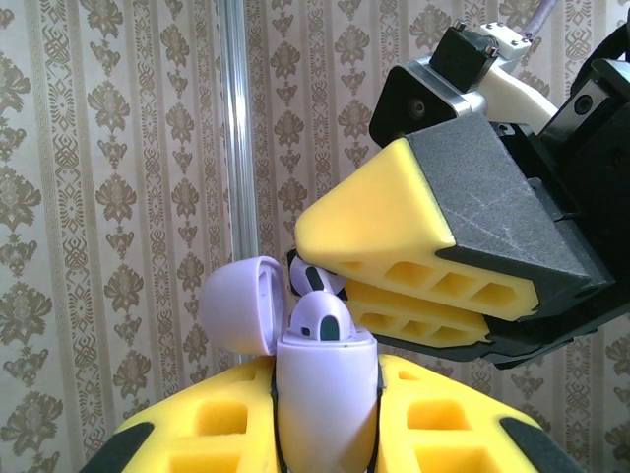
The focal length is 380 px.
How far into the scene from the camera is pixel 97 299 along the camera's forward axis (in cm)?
54.0

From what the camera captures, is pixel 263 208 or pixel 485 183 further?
pixel 263 208

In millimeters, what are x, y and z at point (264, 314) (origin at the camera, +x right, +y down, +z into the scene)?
(-11, 16, 80)

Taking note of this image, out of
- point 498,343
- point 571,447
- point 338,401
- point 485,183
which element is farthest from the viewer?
point 571,447

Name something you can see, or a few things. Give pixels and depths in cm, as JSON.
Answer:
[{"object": "lilac charging case", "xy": [325, 379], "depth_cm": 6.6}]

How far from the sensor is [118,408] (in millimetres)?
567

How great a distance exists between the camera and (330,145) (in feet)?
2.437

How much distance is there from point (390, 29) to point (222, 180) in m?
0.428

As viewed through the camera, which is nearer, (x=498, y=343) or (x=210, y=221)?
(x=498, y=343)

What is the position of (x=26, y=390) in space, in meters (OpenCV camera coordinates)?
(-0.351, 0.184, 0.456)

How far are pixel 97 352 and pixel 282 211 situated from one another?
1.356 feet

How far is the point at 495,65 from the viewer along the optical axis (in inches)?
6.24

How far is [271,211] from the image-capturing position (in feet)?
2.655

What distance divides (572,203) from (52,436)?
0.614 m

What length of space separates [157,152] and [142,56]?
0.498ft

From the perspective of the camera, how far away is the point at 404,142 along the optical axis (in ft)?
0.329

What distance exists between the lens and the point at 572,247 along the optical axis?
9.7 centimetres

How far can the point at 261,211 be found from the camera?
0.820 metres
